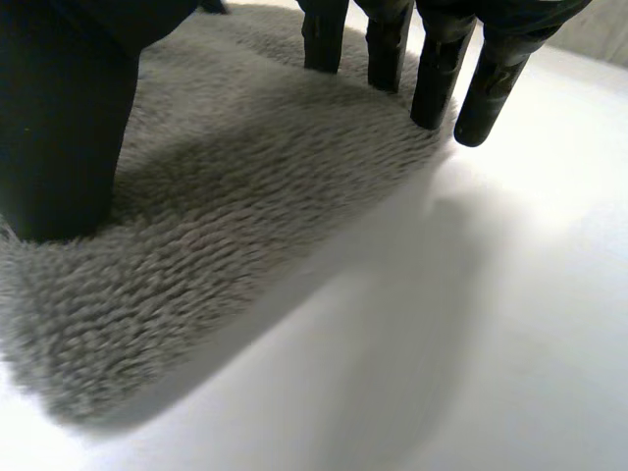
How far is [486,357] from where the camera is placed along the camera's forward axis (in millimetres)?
156

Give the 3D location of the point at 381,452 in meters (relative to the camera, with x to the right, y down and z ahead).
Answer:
(0.024, 0.076, 0.132)

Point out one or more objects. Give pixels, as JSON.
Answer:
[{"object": "towel", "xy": [244, 205]}]

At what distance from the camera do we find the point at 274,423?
0.137m

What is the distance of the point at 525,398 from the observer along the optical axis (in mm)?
146

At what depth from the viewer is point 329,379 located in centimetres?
14.8

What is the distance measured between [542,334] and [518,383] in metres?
0.028

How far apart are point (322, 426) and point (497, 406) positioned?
0.218ft

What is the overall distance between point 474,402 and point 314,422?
0.061m

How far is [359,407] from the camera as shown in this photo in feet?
0.464

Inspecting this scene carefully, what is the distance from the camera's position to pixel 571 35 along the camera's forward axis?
1.731ft

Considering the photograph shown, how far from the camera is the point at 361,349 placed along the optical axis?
0.156 metres

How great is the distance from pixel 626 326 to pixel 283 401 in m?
0.153

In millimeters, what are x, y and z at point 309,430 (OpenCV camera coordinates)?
(0, 70, 135)

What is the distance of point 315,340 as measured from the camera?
0.518 feet
